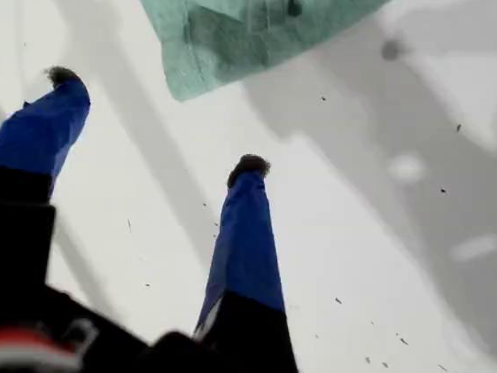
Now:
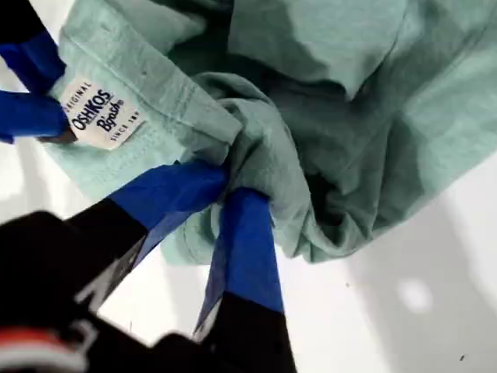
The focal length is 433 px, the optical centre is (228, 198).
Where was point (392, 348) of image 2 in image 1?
[391, 149]
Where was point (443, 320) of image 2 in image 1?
[441, 92]
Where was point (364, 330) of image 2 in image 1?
[356, 141]
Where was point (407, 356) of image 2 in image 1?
[409, 152]
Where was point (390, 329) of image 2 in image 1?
[383, 128]
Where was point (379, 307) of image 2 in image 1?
[367, 107]
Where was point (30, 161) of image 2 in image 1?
out of view
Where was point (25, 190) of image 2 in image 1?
out of view
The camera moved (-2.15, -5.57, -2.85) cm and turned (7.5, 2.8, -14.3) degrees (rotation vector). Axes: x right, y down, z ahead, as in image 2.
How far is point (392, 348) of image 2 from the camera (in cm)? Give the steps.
Same point in image 1: (391, 149)
Lens distortion: small
Corrected for the turn = (391, 149) rotated by (-7.5, -2.8, 14.3) degrees = (367, 244)
Shift in y = 244 − 348 = -104 px
Pixels from centre = 244 − 198 = 46 px
Depth = (focal length × move down − pixels from centre × move ahead) / shift = (433 × (-5.57) − 46 × (-2.85)) / (-104) = (-2411.81 − (-131.1)) / (-104) = -2280.71 / (-104) = 21.9 cm
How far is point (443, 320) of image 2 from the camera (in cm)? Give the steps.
Same point in image 1: (441, 92)
Lens distortion: small
Corrected for the turn = (441, 92) rotated by (-7.5, -2.8, 14.3) degrees = (424, 202)
Shift in y = 202 − 320 = -118 px
Pixels from centre = 202 − 198 = 4 px
Depth = (focal length × move down − pixels from centre × move ahead) / shift = (433 × (-5.57) − 4 × (-2.85)) / (-118) = (-2411.81 − (-11.4)) / (-118) = -2400.41 / (-118) = 20.3 cm
